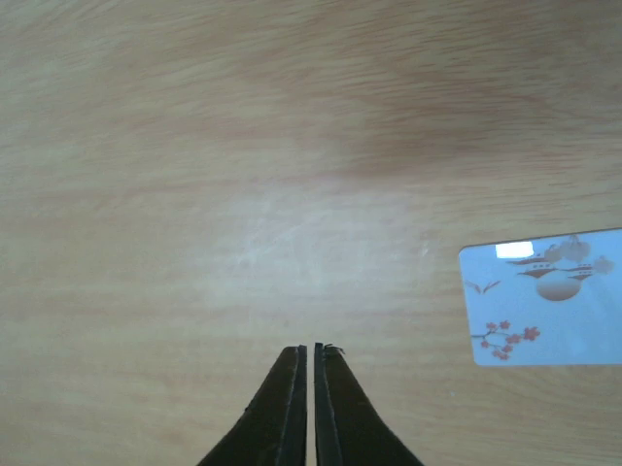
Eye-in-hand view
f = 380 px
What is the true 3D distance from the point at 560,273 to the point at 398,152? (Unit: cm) Approx. 6.5cm.
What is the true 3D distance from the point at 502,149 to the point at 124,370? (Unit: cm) Approx. 21.5cm.
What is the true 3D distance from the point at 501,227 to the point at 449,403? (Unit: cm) Approx. 8.6cm.
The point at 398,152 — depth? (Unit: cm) Approx. 11.6cm.
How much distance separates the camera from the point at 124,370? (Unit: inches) Approx. 8.4in.
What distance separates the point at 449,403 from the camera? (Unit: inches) Approx. 6.4in.
